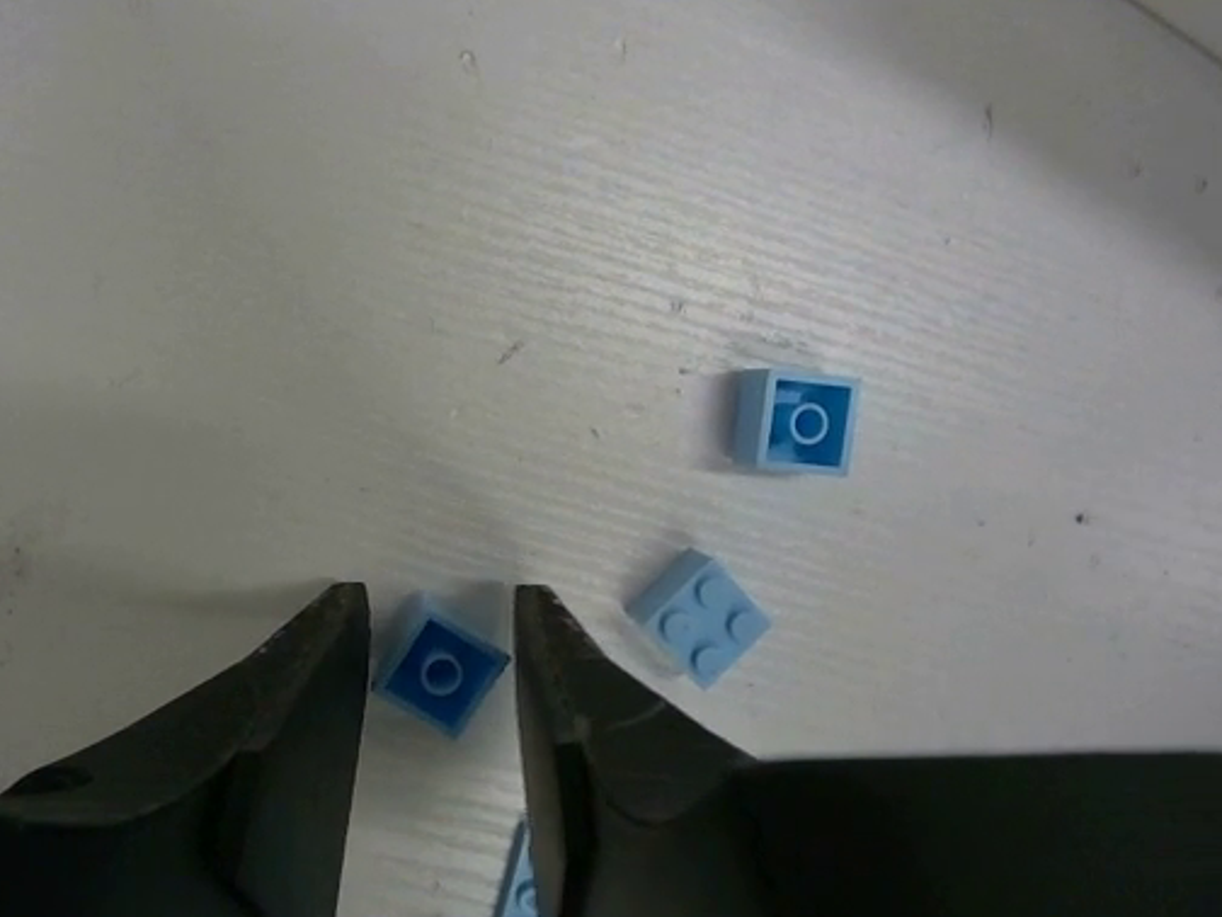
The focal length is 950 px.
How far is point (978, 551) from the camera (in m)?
0.169
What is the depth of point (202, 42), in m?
0.139
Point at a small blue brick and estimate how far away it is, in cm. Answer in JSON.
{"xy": [692, 610], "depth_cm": 15.3}
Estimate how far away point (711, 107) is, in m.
0.152
